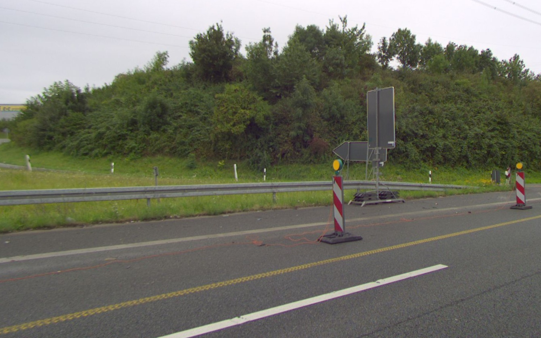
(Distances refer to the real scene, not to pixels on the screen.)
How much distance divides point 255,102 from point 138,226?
2628 cm

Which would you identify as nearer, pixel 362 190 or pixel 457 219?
pixel 457 219

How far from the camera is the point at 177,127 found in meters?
37.5

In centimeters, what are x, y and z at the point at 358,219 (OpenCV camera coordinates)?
(219, 121, 989)

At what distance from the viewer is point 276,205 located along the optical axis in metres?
12.5

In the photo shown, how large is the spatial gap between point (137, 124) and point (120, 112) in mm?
1847

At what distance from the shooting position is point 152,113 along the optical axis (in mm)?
36752

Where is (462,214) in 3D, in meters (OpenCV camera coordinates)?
(5.37, 1.24, 10.92)

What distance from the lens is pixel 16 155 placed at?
4431 centimetres

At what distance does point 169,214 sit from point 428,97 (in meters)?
38.7

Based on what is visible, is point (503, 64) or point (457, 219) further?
point (503, 64)

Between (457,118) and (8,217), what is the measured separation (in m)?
38.3

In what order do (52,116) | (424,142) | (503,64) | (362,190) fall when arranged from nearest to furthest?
1. (362,190)
2. (424,142)
3. (52,116)
4. (503,64)

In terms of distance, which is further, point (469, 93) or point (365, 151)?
point (469, 93)

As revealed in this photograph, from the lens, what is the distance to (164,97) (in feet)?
122

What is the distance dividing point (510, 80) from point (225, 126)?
49137 mm

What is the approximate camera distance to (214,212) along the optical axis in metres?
11.0

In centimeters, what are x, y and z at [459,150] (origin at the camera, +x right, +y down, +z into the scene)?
(1661, -151, 3428)

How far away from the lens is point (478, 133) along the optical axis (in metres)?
35.9

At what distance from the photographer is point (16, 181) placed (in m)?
15.3

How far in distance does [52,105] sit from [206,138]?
67.4ft

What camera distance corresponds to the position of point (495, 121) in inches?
1514

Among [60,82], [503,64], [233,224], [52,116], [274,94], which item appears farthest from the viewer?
[503,64]
